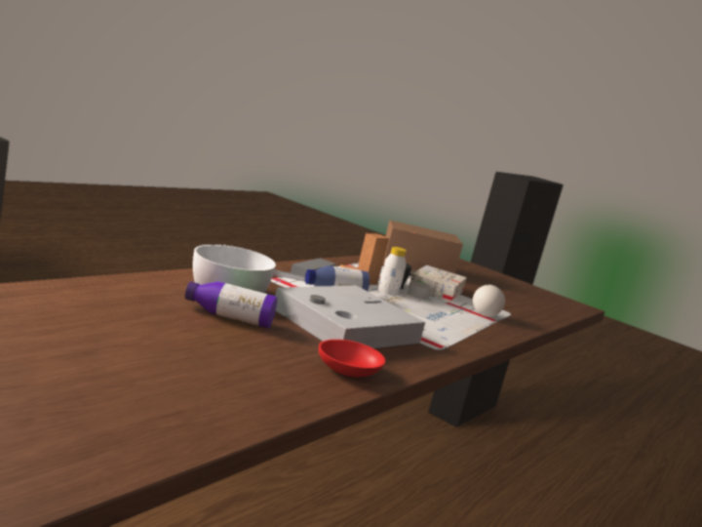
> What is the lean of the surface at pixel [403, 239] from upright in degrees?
~0°
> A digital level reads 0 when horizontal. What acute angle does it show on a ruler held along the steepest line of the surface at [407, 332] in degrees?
~90°
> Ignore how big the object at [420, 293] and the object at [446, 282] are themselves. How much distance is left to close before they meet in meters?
~0.010 m
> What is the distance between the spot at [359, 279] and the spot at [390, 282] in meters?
~0.118 m
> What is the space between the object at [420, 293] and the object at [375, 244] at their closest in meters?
~0.068 m
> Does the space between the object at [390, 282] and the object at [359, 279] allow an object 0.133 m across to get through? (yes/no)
No
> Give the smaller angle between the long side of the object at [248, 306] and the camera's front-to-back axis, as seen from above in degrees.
~86°
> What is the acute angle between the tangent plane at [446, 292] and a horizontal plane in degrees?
~90°
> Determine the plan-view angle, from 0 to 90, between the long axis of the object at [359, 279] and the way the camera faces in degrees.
~69°
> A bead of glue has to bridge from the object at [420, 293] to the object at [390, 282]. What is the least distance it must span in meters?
~0.026 m
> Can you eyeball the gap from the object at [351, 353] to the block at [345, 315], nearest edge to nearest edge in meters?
~0.014 m
